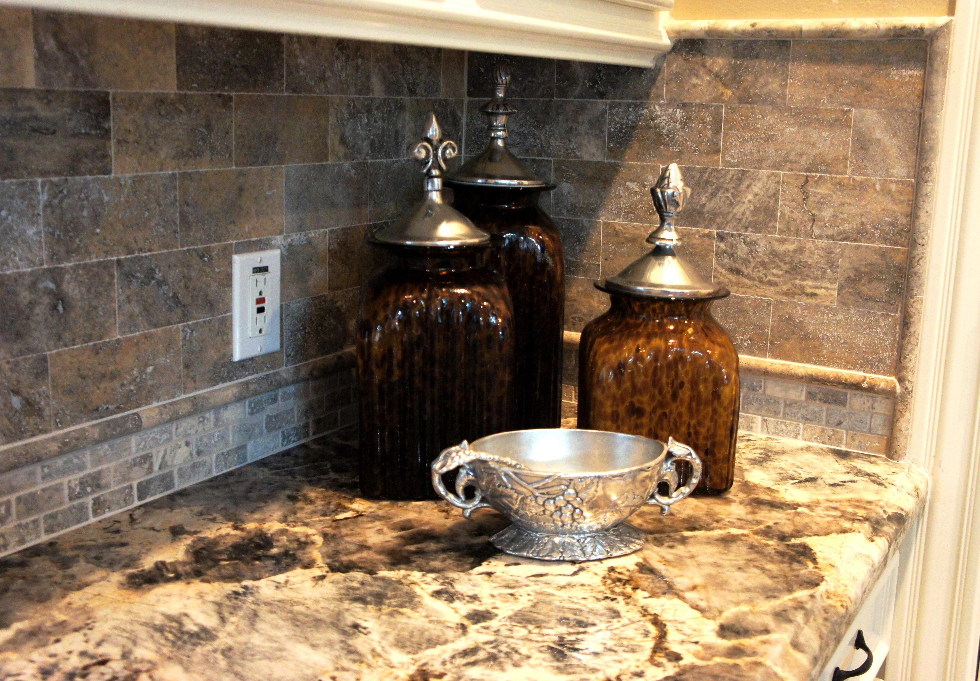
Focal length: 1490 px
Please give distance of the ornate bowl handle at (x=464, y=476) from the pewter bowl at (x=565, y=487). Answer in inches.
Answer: Around 3.9 in.
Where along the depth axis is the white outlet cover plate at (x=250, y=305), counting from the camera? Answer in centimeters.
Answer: Looks like 156.3 cm.
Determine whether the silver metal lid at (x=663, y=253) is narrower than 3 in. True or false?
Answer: False
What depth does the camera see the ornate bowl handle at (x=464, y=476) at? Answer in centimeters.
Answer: The camera is 136.9 cm from the ornate bowl handle at (x=464, y=476).
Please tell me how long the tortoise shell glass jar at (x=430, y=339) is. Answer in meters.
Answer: Estimated 0.384 m.
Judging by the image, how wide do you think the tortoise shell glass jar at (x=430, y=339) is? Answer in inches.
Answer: Somewhere near 6.2 in.
